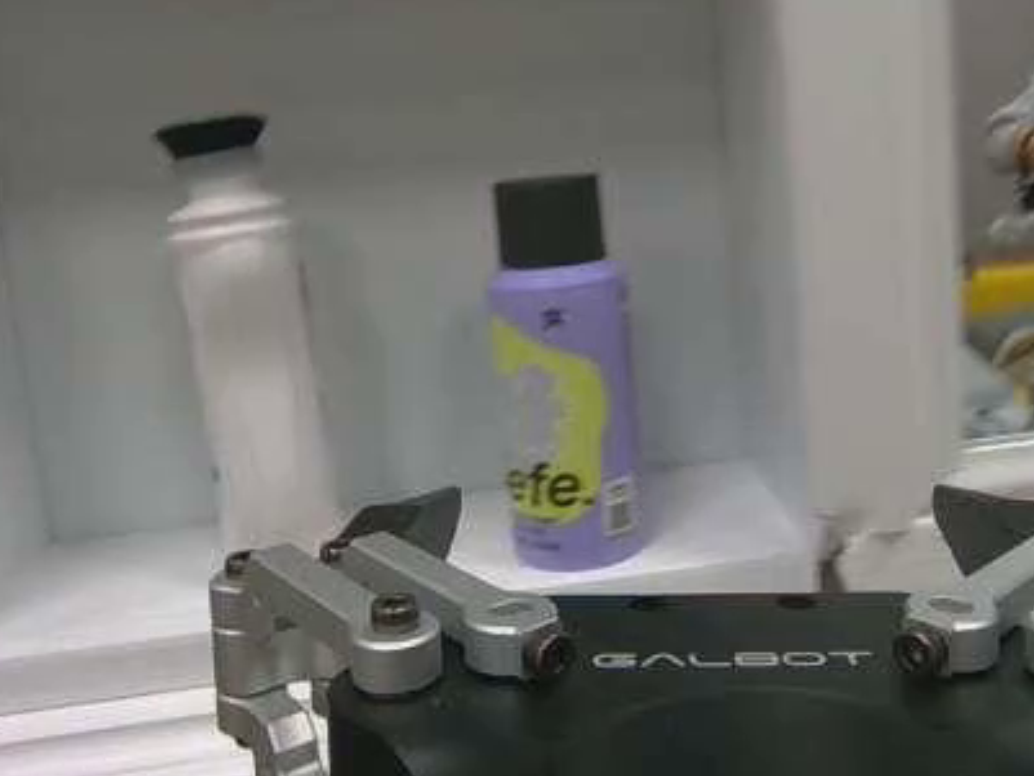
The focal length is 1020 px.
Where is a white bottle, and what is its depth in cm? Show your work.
Location: (243, 326)
Opposite edges: (193, 346), (307, 325)
Span in pixels = √((307 − 193)² + (346 − 325)²) = 116 px
Real span ≈ 3.4 cm
Depth = focal length × real span ÷ span in pixels = 1020 × 3.4 ÷ 116 = 29.9 cm
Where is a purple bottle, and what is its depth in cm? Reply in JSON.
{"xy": [563, 372], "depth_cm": 30.7}
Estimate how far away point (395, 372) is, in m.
0.39
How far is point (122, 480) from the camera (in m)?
0.38
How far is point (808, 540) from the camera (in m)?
0.30
